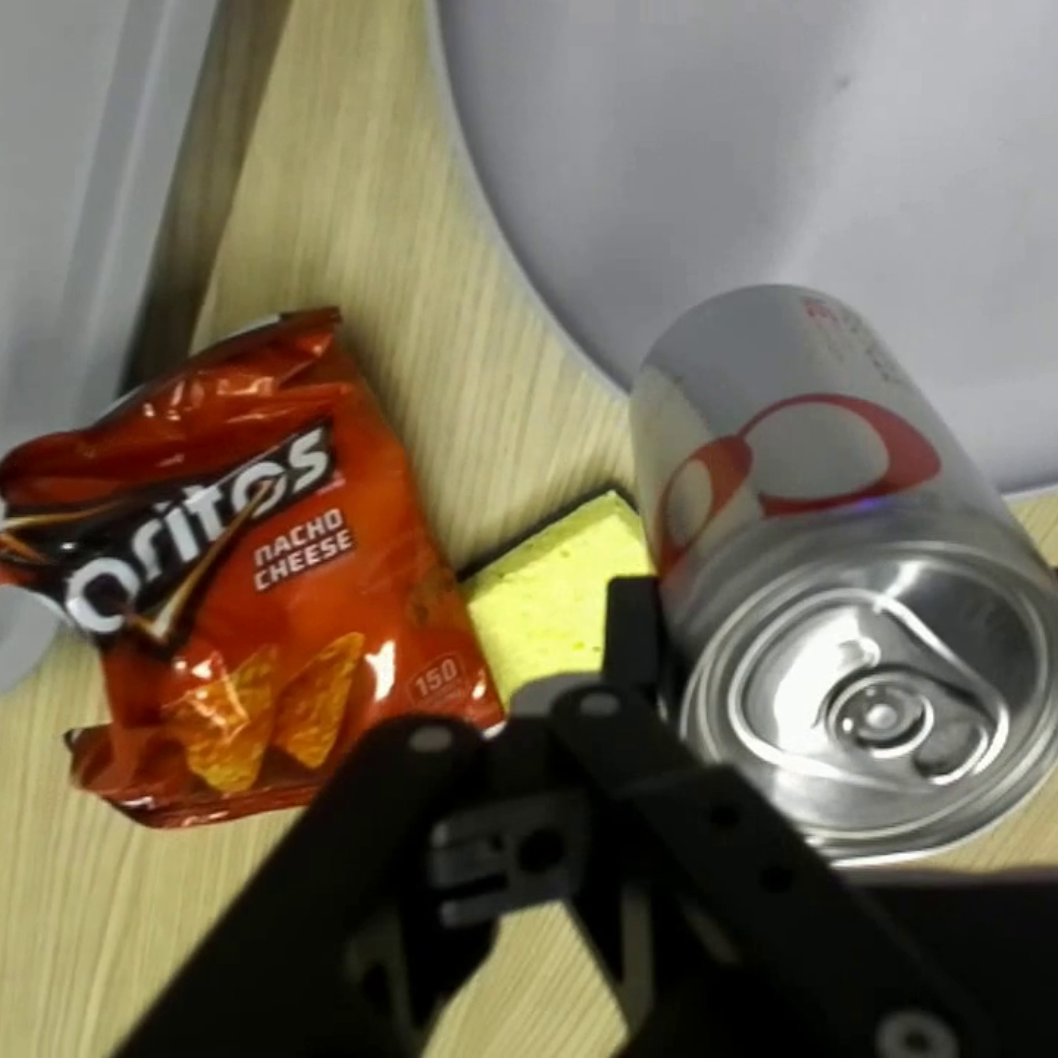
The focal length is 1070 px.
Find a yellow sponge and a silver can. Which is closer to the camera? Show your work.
Yellow sponge: at (538, 589), depth ≈ 30.8 cm
Silver can: at (857, 585), depth ≈ 13.8 cm
Compare the depths: 13.8 < 30.8
Answer: silver can
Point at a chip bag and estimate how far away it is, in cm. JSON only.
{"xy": [218, 538], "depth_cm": 24.3}
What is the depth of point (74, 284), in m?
0.262
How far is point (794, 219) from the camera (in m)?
0.270
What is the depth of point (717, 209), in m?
0.267
